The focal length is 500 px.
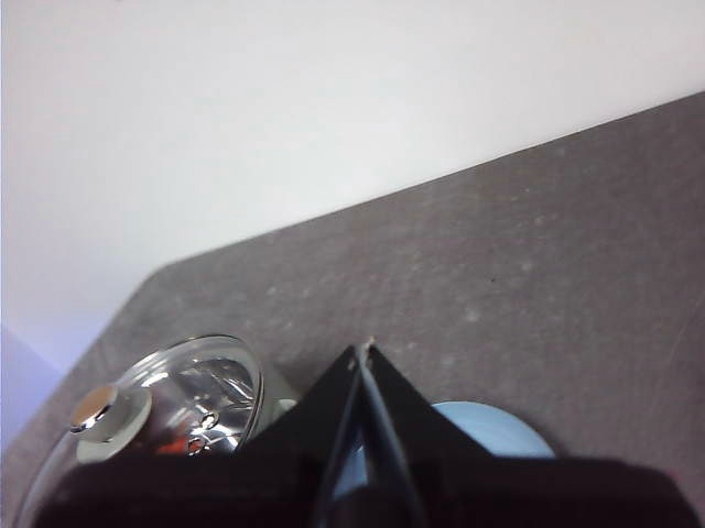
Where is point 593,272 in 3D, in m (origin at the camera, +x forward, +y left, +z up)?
(0.511, -0.238, -0.010)

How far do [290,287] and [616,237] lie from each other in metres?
0.462

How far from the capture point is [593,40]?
654 millimetres

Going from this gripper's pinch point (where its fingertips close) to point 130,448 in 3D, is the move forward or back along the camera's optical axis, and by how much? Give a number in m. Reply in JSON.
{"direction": "forward", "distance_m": 0.254}

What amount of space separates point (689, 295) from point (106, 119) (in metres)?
0.923

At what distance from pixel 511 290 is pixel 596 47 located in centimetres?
36.5

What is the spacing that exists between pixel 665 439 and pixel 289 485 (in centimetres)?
39.8

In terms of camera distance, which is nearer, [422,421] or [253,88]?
[422,421]

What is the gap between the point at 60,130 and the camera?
0.935 metres

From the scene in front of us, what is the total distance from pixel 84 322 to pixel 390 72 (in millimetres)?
1074

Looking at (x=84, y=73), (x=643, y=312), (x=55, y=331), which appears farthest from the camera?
(x=55, y=331)

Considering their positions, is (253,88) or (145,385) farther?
(253,88)

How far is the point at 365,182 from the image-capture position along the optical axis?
0.874 metres

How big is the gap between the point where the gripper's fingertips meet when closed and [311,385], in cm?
47.1

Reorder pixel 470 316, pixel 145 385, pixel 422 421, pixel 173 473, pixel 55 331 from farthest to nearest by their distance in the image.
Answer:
pixel 55 331, pixel 470 316, pixel 145 385, pixel 422 421, pixel 173 473

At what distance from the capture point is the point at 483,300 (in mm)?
557

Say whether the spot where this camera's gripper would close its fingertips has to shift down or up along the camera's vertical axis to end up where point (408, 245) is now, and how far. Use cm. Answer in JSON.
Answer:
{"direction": "up", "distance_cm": 5.0}

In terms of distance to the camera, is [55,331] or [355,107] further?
[55,331]

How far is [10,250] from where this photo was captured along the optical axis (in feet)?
3.896

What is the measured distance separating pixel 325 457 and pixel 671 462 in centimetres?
36.9

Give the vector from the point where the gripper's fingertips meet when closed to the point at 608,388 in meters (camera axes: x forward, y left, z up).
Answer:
(0.277, -0.203, -0.078)

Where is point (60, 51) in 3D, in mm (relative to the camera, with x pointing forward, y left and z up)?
(830, 503, 354)

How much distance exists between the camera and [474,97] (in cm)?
73.7

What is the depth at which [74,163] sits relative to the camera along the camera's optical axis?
98.1cm

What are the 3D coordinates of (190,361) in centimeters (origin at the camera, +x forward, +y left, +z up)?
(49.9, 17.2, -9.9)

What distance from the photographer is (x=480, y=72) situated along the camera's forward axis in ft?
2.332

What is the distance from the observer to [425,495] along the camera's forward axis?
66 millimetres
